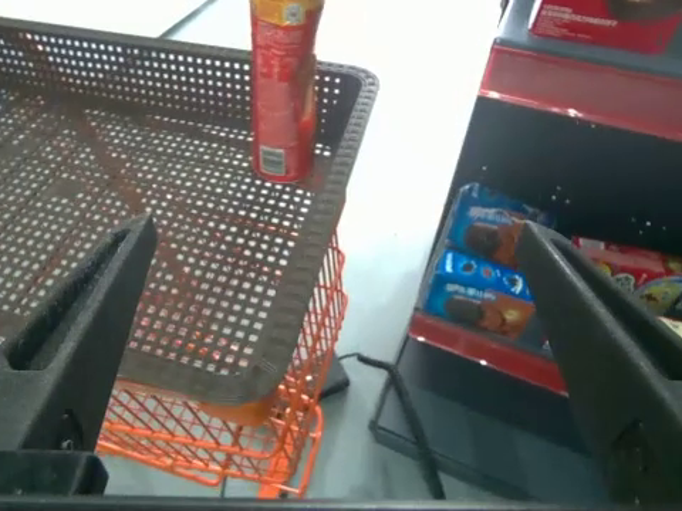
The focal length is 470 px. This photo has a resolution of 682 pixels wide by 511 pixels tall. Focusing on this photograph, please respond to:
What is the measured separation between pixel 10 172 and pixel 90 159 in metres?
0.076

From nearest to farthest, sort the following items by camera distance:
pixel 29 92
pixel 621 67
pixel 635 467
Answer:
pixel 635 467 → pixel 621 67 → pixel 29 92

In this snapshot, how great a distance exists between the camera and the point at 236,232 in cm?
40.7

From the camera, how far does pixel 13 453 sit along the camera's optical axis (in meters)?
0.059

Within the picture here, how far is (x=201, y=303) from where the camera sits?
365 mm

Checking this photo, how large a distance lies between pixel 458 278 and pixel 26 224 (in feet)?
1.624

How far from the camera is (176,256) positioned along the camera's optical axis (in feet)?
1.275

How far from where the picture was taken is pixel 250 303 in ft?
1.204

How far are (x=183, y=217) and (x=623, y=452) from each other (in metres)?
0.385

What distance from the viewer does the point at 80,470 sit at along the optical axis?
0.194 feet

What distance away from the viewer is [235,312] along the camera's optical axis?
361 millimetres

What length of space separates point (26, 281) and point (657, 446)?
1.355 ft

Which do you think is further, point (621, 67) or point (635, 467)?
point (621, 67)

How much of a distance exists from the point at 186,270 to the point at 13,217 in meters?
0.173

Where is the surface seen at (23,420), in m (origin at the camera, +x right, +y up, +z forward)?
(-0.047, -0.025, 0.064)

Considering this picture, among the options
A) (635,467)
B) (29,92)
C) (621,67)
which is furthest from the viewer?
(29,92)

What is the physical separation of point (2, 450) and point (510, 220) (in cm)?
64.6

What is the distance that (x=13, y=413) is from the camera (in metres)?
0.065

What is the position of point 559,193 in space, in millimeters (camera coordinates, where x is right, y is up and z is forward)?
(283, 81, 636)

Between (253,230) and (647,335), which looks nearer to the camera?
(647,335)

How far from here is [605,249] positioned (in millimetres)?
635

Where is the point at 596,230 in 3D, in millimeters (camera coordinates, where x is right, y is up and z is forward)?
(340, 33, 656)

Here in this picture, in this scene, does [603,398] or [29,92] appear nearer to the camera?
[603,398]
